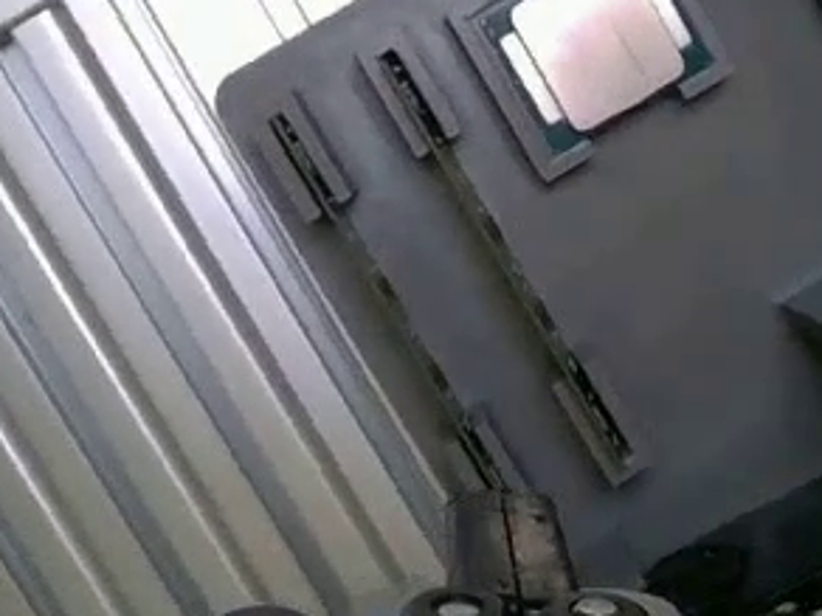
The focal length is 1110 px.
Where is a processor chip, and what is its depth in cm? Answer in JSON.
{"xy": [595, 40], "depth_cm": 31.6}
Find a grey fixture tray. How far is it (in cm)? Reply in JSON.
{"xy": [722, 260], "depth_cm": 33.4}
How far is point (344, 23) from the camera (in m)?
0.330
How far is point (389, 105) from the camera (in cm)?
30.8
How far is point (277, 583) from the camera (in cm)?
34.8
